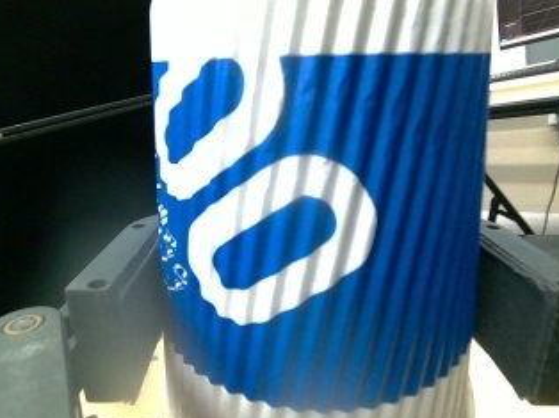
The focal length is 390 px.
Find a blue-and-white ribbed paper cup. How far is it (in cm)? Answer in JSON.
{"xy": [321, 93], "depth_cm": 5.0}
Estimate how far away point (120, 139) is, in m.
1.31
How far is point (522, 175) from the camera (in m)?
1.48
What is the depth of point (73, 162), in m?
1.22
